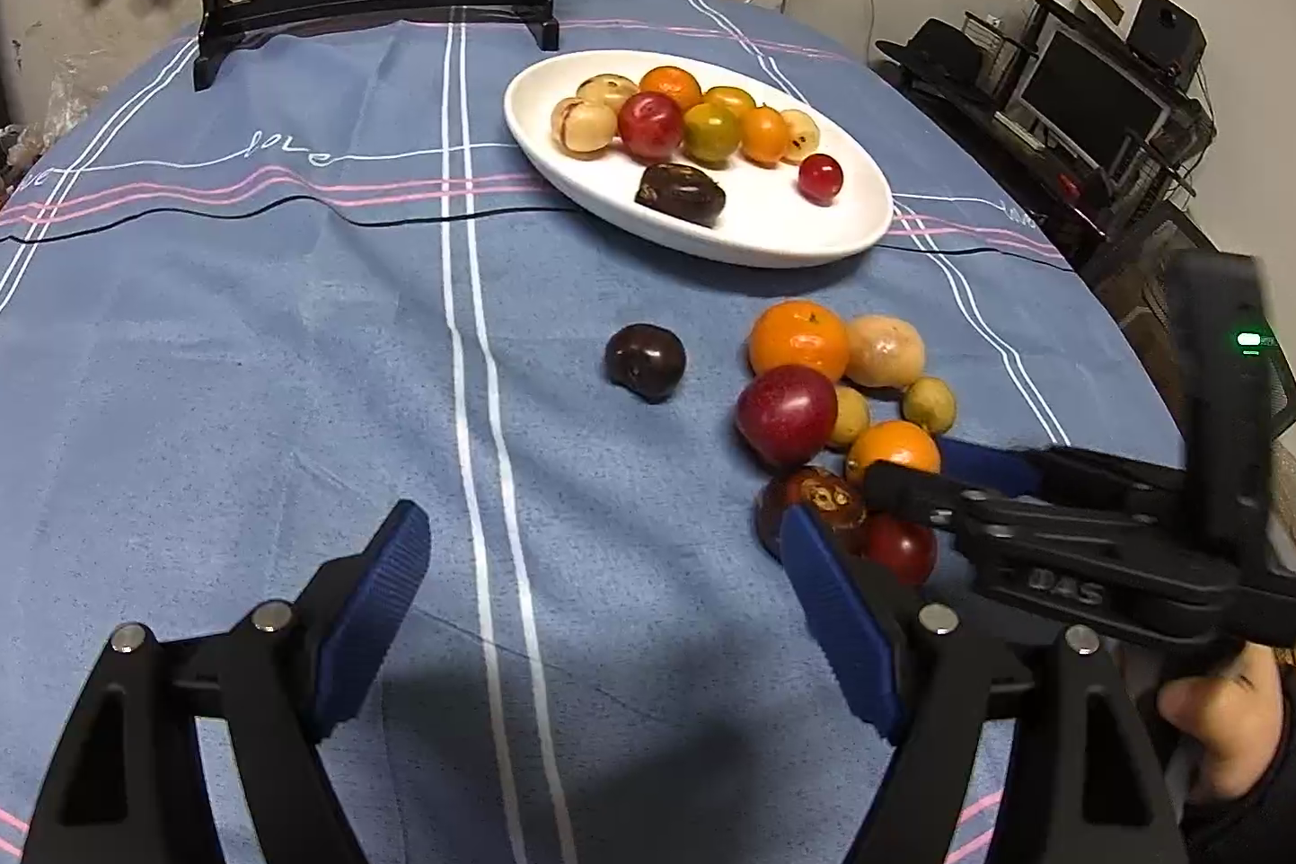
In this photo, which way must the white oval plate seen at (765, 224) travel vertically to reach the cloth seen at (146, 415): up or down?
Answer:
Down
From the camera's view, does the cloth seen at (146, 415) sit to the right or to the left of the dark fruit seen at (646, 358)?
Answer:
Left
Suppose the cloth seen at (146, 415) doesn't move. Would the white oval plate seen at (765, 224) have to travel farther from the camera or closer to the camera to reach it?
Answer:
Closer
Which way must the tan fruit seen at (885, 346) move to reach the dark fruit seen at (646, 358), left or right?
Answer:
Left
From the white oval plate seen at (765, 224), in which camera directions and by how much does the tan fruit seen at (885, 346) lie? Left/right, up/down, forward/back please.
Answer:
Right: 3.1 centimetres / down: 7.3 centimetres / back: 8.5 centimetres
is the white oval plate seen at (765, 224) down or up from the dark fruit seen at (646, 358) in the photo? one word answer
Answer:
Up
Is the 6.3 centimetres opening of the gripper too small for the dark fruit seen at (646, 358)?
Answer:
No
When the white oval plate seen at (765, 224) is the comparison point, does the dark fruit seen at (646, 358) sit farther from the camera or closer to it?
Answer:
Closer
